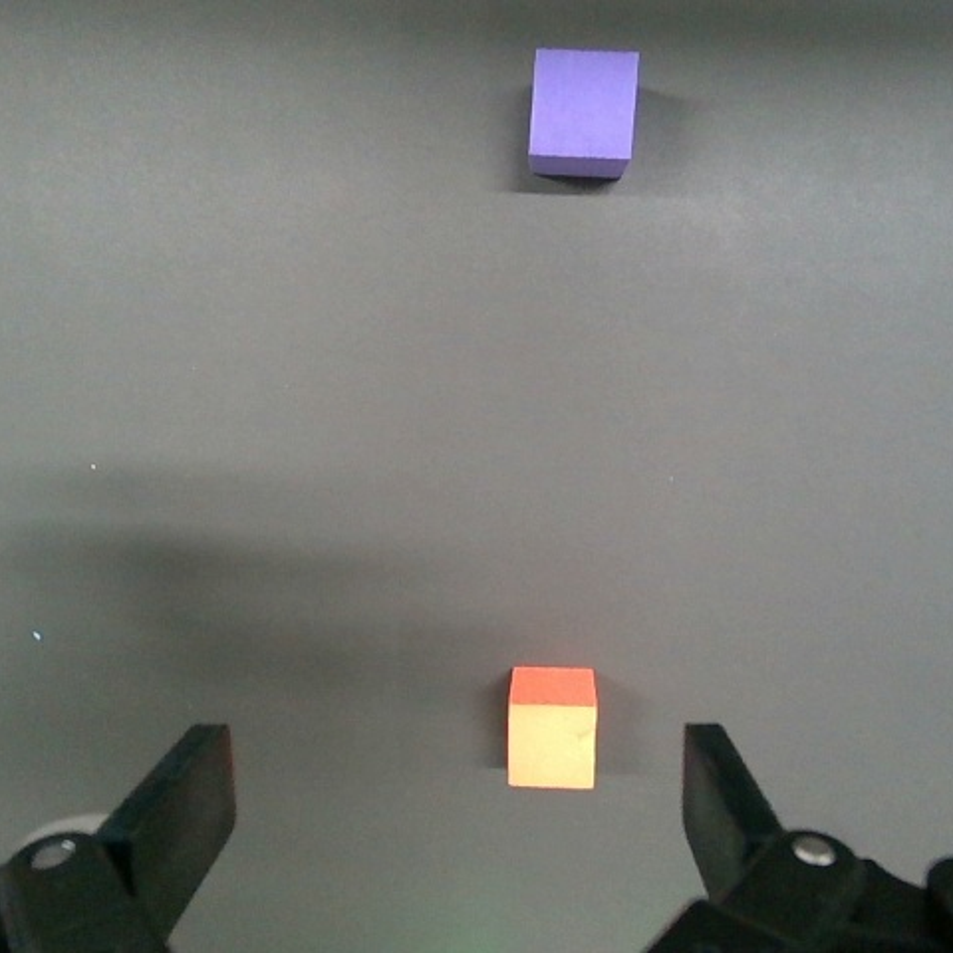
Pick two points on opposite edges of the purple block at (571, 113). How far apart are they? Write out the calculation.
Physical span ≈ 6.1 cm
Endpoints: (531, 111), (634, 117)
Apparent span = √((634 − 531)² + (117 − 111)²) = 103 px
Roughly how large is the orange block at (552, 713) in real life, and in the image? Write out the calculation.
Physical span ≈ 8.3 cm
Endpoints: (552, 668), (552, 789)
Apparent span = 789 − 668 = 121 px
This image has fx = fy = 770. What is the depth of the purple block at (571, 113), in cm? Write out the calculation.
Depth = focal length × physical span ÷ apparent span = 770 × 6.1 ÷ 103 = 45.6 cm
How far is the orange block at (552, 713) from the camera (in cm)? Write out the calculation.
Depth = focal length × physical span ÷ apparent span = 770 × 8.3 ÷ 121 = 52.8 cm
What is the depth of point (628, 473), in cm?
54.6
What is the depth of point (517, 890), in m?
0.615
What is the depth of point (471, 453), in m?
0.552
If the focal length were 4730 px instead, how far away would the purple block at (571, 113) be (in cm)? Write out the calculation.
Depth = focal length × physical span ÷ apparent span = 4730 × 6.1 ÷ 103 = 280.1 cm
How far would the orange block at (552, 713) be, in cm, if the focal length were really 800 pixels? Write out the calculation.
Depth = focal length × physical span ÷ apparent span = 800 × 8.3 ÷ 121 = 54.9 cm
